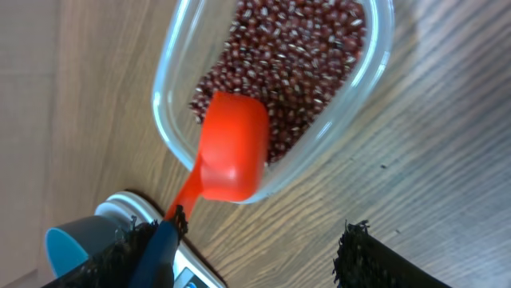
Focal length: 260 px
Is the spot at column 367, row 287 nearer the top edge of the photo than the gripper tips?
no
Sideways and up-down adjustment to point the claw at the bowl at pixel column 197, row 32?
left by 1 inch, up by 3 inches
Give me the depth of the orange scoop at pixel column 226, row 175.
approximately 6 inches
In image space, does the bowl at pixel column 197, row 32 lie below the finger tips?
no
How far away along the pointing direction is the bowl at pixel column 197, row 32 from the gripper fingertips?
approximately 4 inches
